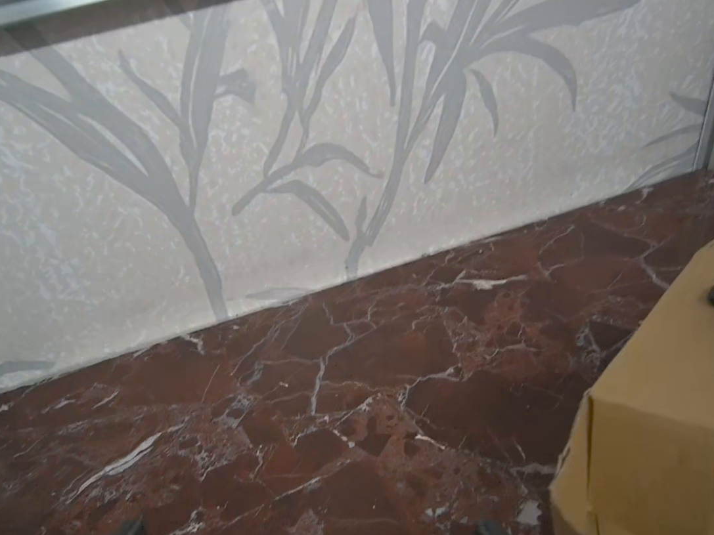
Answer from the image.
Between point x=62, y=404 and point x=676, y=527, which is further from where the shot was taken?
point x=62, y=404

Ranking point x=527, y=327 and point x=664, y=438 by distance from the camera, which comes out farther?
point x=527, y=327

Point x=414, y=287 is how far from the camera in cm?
60.2

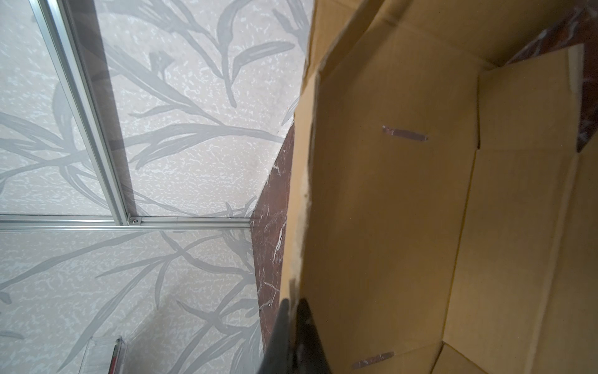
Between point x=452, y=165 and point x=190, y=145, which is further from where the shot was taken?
point x=190, y=145

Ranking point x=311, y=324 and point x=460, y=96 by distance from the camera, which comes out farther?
point x=460, y=96

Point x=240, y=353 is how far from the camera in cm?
61.0

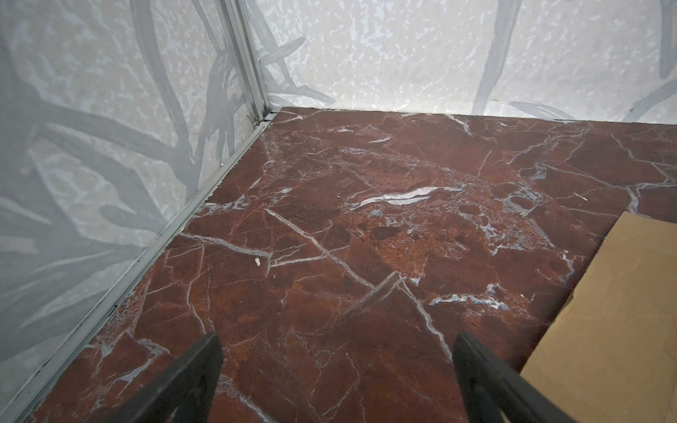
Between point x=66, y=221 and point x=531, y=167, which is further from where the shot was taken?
point x=531, y=167

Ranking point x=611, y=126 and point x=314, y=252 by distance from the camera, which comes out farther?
point x=611, y=126

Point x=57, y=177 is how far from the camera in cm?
21.5

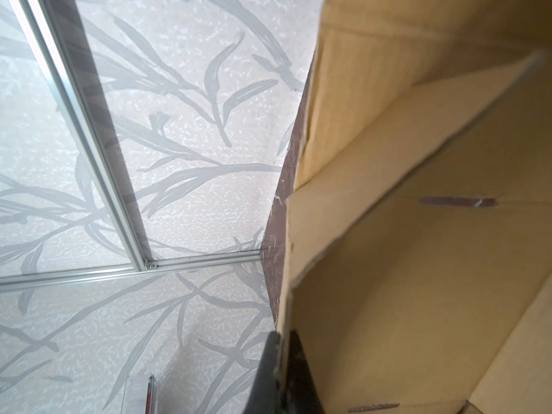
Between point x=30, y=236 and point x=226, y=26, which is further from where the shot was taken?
point x=30, y=236

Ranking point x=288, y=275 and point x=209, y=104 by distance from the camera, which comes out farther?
point x=209, y=104

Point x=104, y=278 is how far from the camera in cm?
74.8

